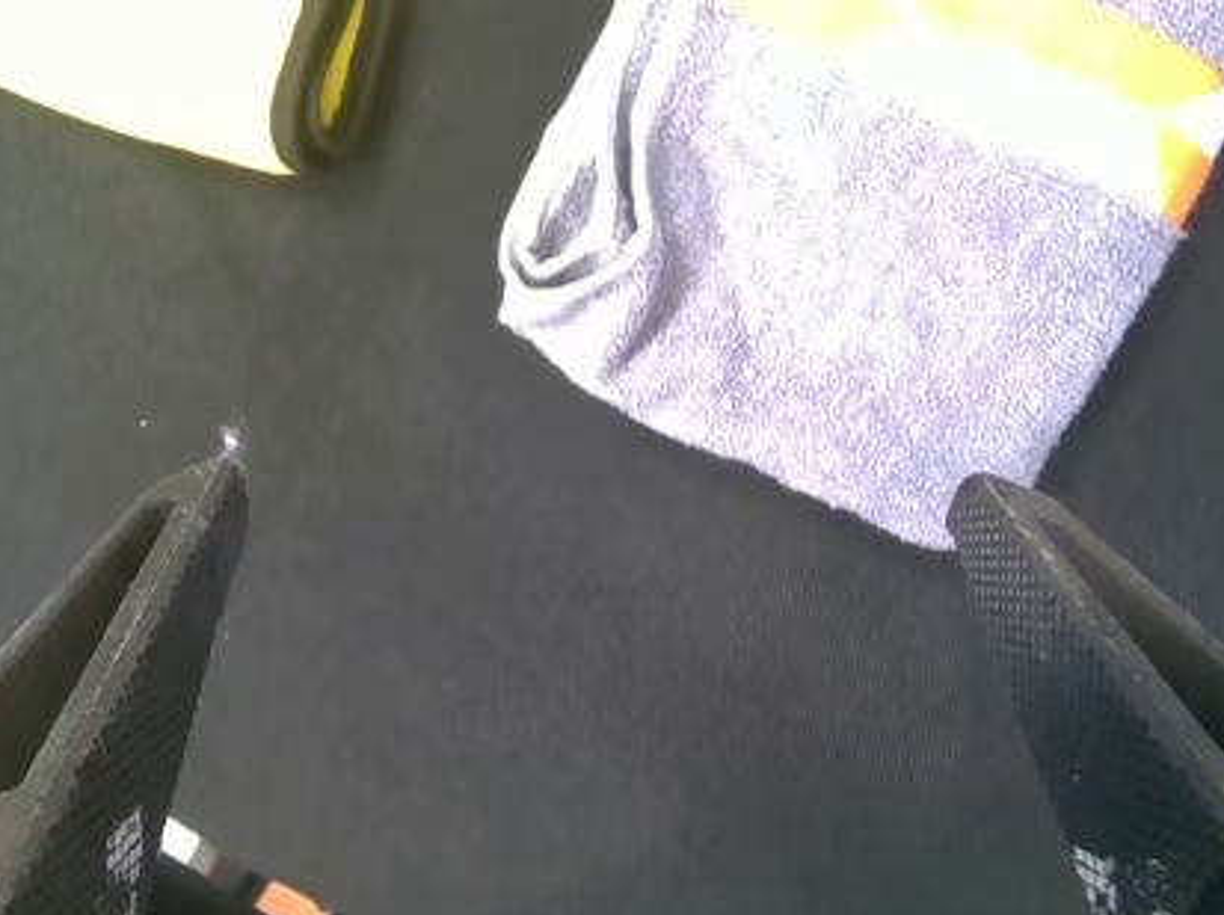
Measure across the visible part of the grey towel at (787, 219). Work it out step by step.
True size ≈ 15.9 cm
Edge pixels: (554, 117), (1105, 358)
Apparent size = sqrt((1105 - 554)^2 + (358 - 117)^2) = 601 px
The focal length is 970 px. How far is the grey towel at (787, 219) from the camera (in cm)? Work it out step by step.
Depth = focal length * true size / apparent size = 970 * 15.9 / 601 = 25.7 cm
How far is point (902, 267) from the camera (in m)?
0.251
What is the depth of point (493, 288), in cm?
32.0
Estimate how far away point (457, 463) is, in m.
0.333
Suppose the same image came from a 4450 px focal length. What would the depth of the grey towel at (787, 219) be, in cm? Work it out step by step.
Depth = focal length * true size / apparent size = 4450 * 15.9 / 601 = 117.7 cm
